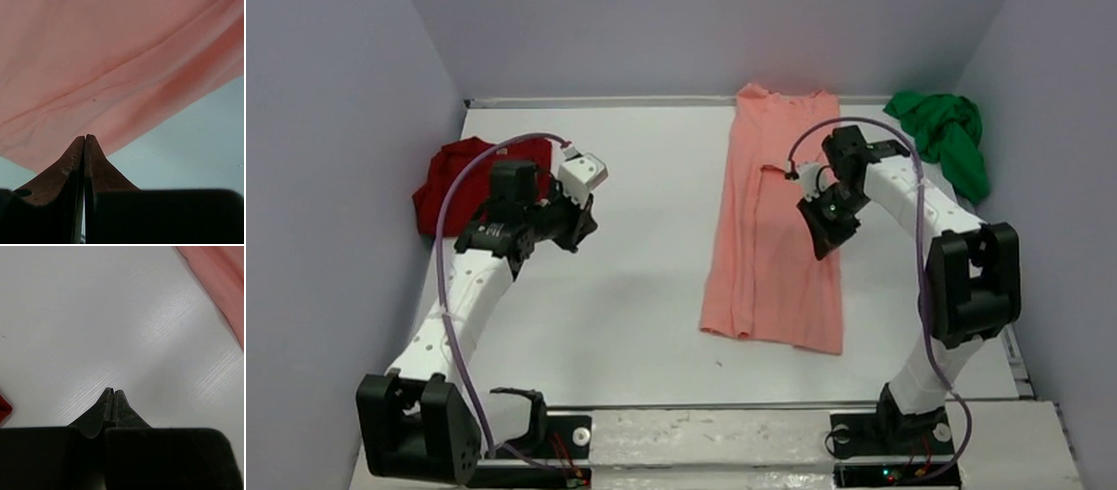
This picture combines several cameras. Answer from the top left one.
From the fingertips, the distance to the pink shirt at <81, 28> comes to 3.2 in.
